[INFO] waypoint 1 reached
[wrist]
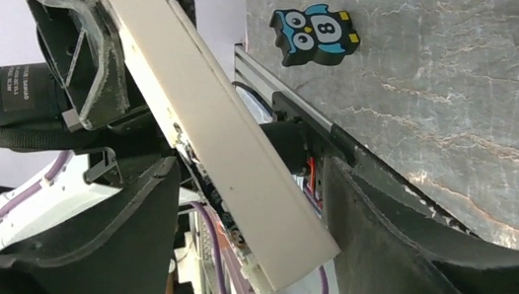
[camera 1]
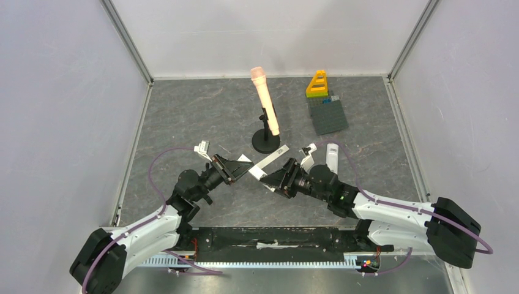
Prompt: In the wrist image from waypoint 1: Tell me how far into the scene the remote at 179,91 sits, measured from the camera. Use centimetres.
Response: Somewhere near 13 centimeters.

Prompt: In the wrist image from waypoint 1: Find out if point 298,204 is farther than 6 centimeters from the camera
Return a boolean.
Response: True

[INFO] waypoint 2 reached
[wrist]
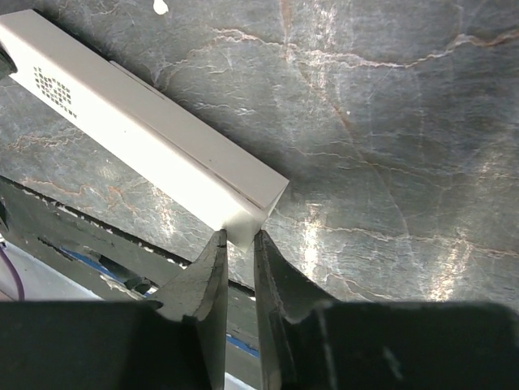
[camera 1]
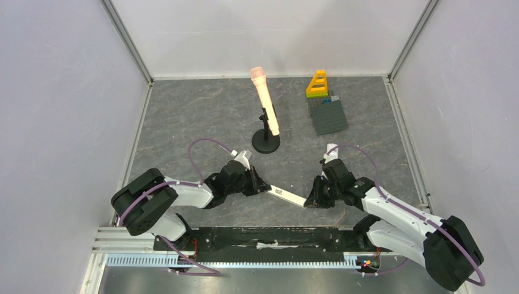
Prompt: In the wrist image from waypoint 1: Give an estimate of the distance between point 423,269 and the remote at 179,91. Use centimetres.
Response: I get 9 centimeters.

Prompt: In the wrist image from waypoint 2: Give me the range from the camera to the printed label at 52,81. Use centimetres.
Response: 15 centimeters or so.

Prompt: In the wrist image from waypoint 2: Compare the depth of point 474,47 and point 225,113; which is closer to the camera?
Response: Looks like point 474,47.

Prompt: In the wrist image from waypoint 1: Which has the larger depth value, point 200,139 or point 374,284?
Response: Point 200,139 is further.

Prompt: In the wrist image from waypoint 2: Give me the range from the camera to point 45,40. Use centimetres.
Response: Looks like 15 centimeters.

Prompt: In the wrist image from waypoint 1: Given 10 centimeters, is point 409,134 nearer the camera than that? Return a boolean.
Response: False

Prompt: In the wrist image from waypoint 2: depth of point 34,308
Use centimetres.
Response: The camera is 3 centimeters from point 34,308.

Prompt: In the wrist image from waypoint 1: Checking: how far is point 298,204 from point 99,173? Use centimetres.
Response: My estimate is 28 centimeters.

